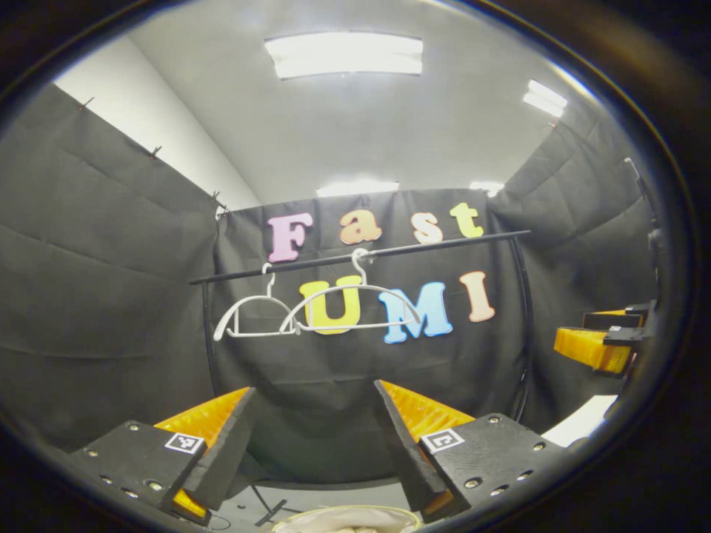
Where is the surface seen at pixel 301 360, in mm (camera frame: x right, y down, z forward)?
(-248, 524, 1045)

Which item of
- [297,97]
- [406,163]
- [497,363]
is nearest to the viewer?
[497,363]

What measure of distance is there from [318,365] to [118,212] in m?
1.256

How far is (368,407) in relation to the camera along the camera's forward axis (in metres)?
0.967

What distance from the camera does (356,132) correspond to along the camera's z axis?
2431 millimetres

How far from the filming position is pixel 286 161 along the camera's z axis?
2.885 meters

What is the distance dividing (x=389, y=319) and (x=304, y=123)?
2.589m

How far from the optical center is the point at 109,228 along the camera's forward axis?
55.0cm

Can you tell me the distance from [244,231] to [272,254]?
0.310m

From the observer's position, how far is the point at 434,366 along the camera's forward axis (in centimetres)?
107.0

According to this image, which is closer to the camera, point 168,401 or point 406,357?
point 168,401

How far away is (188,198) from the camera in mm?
1177

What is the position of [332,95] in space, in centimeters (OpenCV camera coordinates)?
(-12.9, -208.4, 191.0)

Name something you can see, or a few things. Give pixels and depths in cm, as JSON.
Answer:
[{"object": "rail", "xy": [406, 249], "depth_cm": 64.1}]

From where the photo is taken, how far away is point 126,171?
2.119ft

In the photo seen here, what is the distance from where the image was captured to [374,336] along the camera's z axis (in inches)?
44.43

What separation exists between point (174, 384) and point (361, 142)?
317.2 centimetres

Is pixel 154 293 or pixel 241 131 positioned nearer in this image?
pixel 154 293
